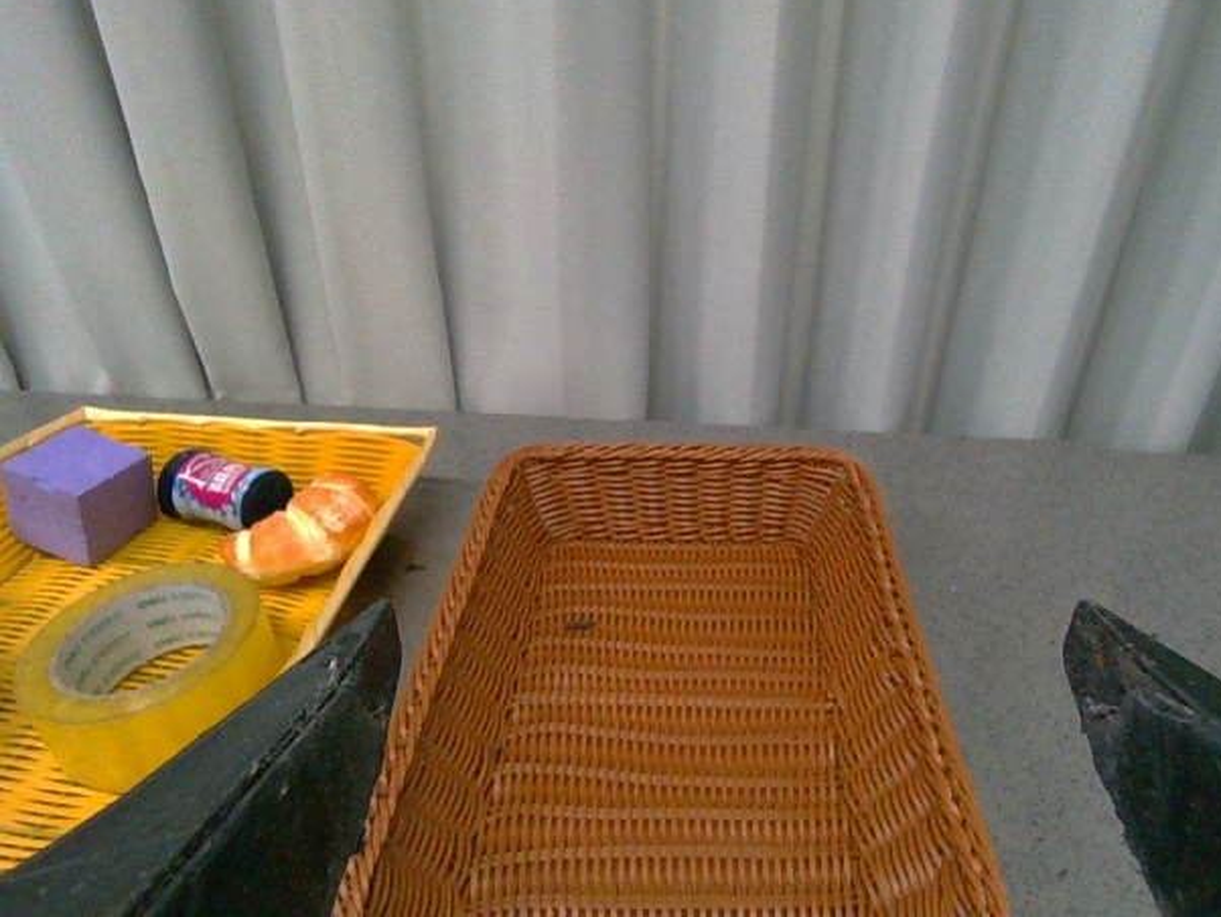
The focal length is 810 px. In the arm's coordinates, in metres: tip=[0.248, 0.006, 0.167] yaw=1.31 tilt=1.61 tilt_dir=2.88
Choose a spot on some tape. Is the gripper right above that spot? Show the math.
Tape: pixel (110, 739)
Going straight down, the gripper lands: below the image
Gap right in the image: about -0.257 m
Gap up in the image: about 0.179 m
Image right, in the arm's axes = (cos(yaw), sin(yaw)) = (cos(1.31), sin(1.31)) = (0.258, 0.966)
Image up, in the arm's axes = (-sin(yaw), cos(yaw)) = (-0.966, 0.258)
Move = gap right * image right + gap up * image up = -0.257 * (0.258, 0.966) + 0.179 * (-0.966, 0.258) = (-0.239, -0.202) m
New position = tip + move = (0.248, 0.006) + (-0.239, -0.202) = (0.009, -0.196) m
Distance to move = sqrt((-0.239)^2 + (-0.202)^2) = 0.313 m
Lined up (within 0.02 m)? 0.313 >= 0.02, so no
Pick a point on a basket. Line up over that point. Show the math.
Basket: pixel (674, 709)
Going straight down, the gripper lands: below the image
Gap right in the image: about -0.001 m
Gap up in the image: about 0.232 m
Image right, in the arm's axes = (cos(yaw), sin(yaw)) = (cos(1.31), sin(1.31)) = (0.258, 0.966)
Image up, in the arm's axes = (-sin(yaw), cos(yaw)) = (-0.966, 0.258)
Move = gap right * image right + gap up * image up = -0.001 * (0.258, 0.966) + 0.232 * (-0.966, 0.258) = (-0.224, 0.059) m
New position = tip + move = (0.248, 0.006) + (-0.224, 0.059) = (0.024, 0.065) m
Distance to move = sqrt((-0.224)^2 + 0.059^2) = 0.232 m
Lined up before moving (within 0.02 m)? 0.232 >= 0.02, so no
